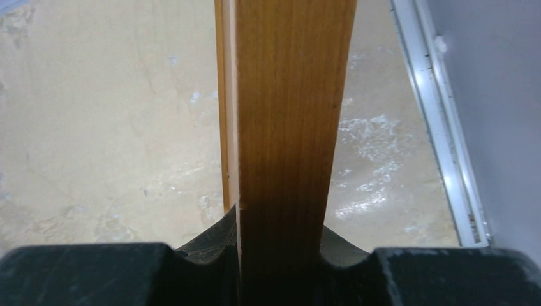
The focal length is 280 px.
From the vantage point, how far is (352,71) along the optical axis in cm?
41.6

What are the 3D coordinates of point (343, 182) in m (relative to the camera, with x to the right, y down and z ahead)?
(0.109, 0.040, 0.444)

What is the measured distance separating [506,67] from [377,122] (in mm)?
163

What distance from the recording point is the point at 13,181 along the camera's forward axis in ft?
1.694

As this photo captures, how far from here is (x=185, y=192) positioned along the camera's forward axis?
48.0 centimetres

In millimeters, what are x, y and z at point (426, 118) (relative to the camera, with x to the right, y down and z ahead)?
(237, -61, 434)

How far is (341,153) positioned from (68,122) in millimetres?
476

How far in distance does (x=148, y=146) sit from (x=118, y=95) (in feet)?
0.326

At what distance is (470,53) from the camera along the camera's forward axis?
0.374 meters

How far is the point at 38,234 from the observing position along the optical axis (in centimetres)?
52.8

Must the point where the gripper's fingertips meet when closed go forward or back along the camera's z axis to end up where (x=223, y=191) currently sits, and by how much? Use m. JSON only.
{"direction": "forward", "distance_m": 0.311}

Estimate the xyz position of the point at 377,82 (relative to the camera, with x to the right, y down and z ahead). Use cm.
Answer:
(15.3, -11.2, 41.5)

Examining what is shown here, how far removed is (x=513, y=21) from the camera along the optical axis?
11.52 inches

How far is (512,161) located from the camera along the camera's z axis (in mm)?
363

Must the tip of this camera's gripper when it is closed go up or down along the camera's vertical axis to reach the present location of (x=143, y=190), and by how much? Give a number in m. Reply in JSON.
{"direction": "down", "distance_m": 0.033}

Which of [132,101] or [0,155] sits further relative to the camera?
[0,155]

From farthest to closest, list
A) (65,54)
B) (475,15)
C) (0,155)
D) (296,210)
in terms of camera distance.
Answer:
(0,155)
(65,54)
(475,15)
(296,210)

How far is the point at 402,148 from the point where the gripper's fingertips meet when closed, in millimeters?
343

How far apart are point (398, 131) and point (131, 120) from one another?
438mm

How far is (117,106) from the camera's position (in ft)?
1.540

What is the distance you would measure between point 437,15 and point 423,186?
26.2 cm

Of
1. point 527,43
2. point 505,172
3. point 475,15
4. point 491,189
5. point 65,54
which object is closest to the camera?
point 527,43

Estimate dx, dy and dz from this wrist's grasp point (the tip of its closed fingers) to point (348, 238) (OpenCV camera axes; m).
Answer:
(0.123, 0.109, 0.312)

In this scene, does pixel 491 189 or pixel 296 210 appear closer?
pixel 296 210

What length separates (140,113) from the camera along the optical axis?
0.466m

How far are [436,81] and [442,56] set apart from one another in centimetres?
4.0

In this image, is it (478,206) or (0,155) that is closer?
(478,206)
